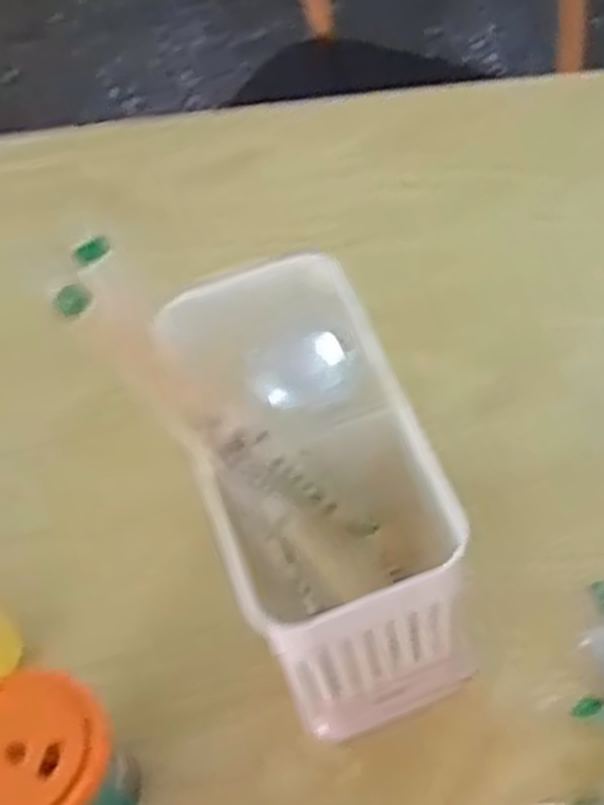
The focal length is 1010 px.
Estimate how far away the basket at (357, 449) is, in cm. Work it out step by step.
Opposite edges: (237, 271), (413, 711)
Actual span: about 19.3 cm
Span in the image = sqrt((413 - 237)^2 + (711 - 271)^2) = 474 px
Depth = focal length * actual span / span in the image = 1010 * 19.3 / 474 = 41.1 cm
